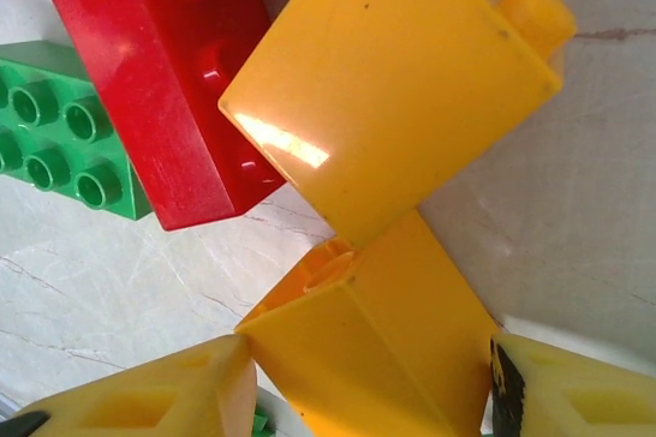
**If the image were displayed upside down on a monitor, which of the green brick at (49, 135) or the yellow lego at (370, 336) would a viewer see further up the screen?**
the yellow lego

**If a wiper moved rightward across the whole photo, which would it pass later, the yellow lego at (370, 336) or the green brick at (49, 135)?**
the yellow lego

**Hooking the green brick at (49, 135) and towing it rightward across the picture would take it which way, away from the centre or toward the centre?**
toward the centre

